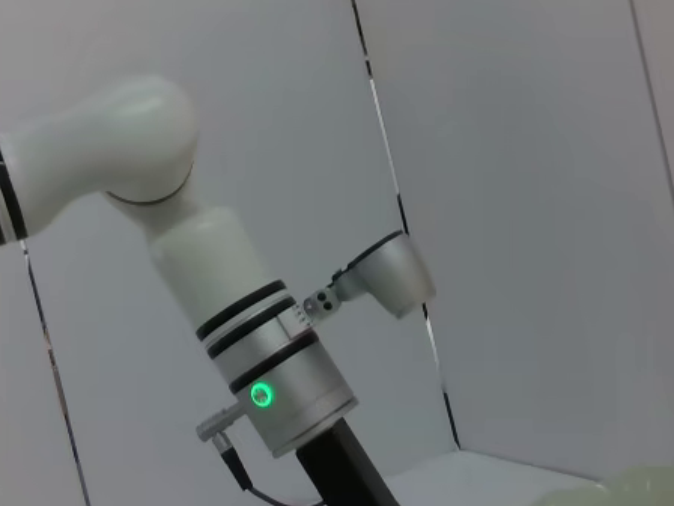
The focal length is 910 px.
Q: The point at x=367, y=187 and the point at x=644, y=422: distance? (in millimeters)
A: approx 402 mm
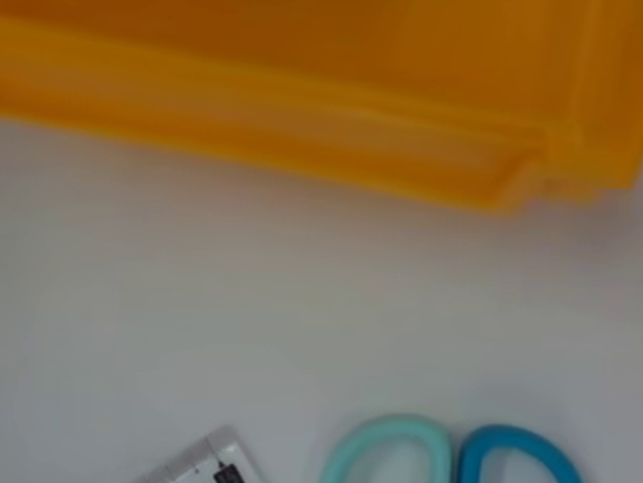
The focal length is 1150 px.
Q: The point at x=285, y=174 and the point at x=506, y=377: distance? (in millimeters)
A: approx 64 mm
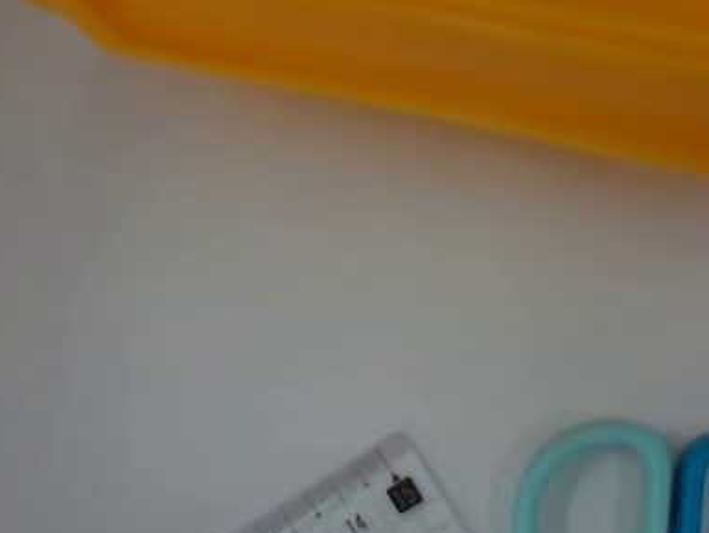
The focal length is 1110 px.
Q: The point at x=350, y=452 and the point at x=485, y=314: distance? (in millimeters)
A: approx 35 mm
